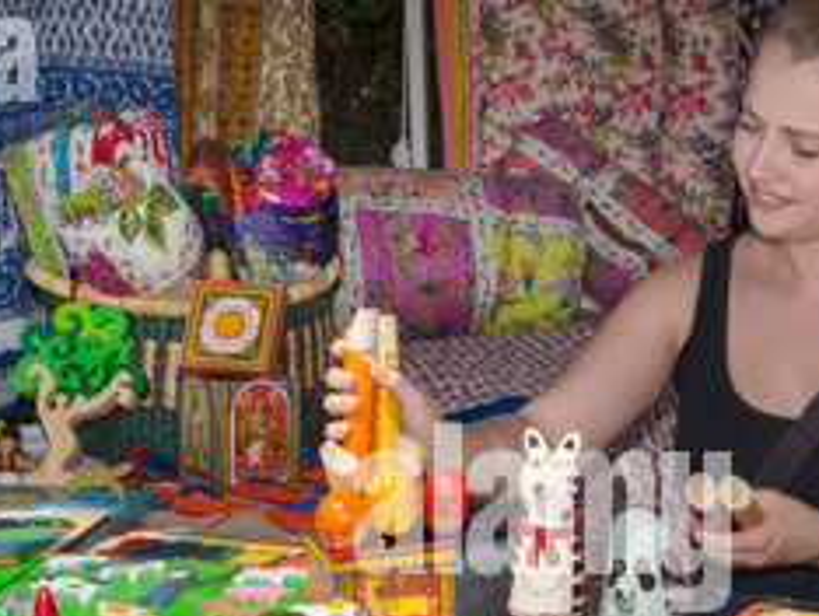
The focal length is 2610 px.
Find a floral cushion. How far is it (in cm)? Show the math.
Pixel: (460, 250)
Edge pixels: (341, 236), (582, 264)
Span in pixels = √((582 - 341)² + (264 - 236)²) = 243 px
True span ≈ 34.5 cm
Depth = focal length × true span / span in pixels = 2610 × 34.5 / 243 = 370.6 cm
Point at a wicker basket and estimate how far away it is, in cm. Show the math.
Pixel: (169, 358)
Edge pixels: (47, 313), (334, 337)
Span in pixels = √((334 - 47)² + (337 - 313)²) = 288 px
True span ≈ 36.6 cm
Depth = focal length × true span / span in pixels = 2610 × 36.6 / 288 = 331.7 cm
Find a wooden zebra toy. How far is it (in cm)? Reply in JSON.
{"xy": [547, 561], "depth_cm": 234.6}
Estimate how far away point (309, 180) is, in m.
3.367
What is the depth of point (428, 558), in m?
2.419
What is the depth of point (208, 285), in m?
3.261
